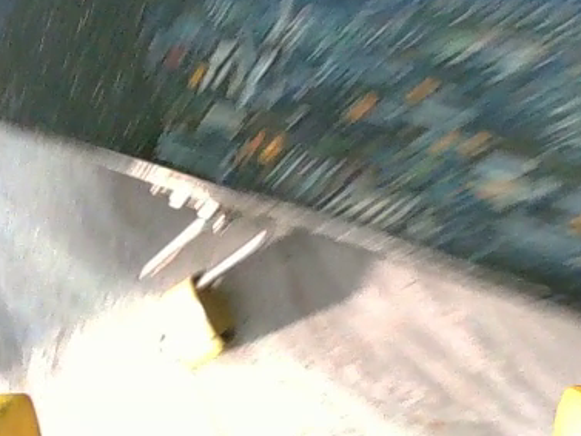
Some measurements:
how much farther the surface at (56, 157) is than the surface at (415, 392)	9.8 cm.
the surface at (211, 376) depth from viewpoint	23.7 cm.
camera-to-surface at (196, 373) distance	24.0 cm.
